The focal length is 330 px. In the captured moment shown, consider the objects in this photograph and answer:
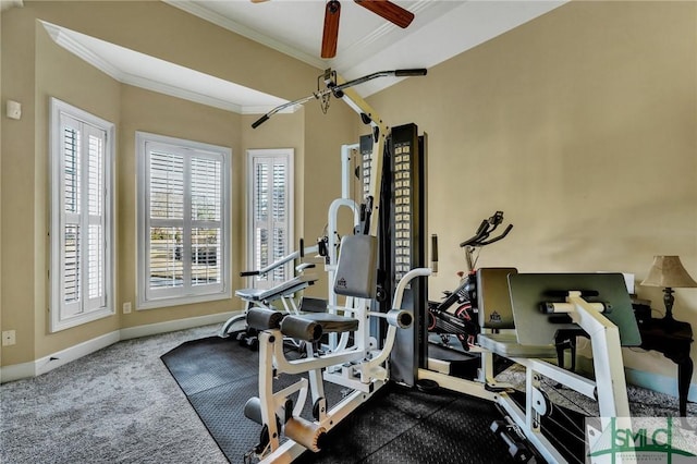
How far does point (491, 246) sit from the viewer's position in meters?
3.36

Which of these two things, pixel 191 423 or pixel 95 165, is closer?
pixel 191 423

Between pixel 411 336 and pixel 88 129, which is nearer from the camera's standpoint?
pixel 411 336

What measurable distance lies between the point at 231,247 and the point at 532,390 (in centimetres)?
382

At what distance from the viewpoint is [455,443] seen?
179cm

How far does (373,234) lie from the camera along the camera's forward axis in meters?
2.37

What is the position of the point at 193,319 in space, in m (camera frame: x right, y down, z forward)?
(-1.97, 1.12, 4.16)

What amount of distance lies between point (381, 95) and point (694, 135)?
3.27 m

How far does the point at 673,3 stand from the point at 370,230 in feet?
8.82

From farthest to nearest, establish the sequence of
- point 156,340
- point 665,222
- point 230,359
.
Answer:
point 156,340, point 230,359, point 665,222

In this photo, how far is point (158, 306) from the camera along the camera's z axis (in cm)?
392

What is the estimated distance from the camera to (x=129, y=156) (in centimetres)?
375

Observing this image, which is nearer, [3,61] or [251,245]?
[3,61]

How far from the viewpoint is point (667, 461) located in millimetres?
1617

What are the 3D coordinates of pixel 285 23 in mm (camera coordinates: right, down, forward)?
(-709, -2361, 3705)

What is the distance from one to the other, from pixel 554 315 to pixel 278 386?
1.99 metres

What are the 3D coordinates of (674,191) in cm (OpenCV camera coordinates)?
(233, -29, 234)

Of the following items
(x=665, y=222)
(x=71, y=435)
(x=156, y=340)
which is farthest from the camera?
(x=156, y=340)

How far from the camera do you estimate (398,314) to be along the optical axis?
1984 millimetres

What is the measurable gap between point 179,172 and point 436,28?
3478mm

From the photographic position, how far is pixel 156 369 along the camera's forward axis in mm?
2848

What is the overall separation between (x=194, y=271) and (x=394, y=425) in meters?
3.26

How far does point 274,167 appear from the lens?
4559 mm
